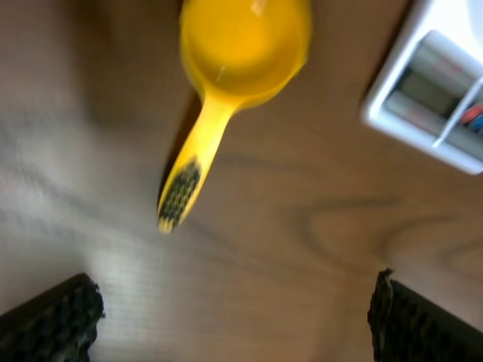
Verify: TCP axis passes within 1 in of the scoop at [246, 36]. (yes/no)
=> no
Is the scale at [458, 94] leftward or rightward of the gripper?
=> The lateral correction needed for the scale at [458, 94] is to the right.
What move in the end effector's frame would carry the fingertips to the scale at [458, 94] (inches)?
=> In the end effector's own frame, reaching the scale at [458, 94] takes a move of 6 in right, 1 in up and 7 in forward.
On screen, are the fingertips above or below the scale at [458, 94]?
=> In the camera image, the fingertips are below the scale at [458, 94].
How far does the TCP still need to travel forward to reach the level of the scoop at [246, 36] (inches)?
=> The approach-axis offset between the TCP and the scoop at [246, 36] is 5 in.
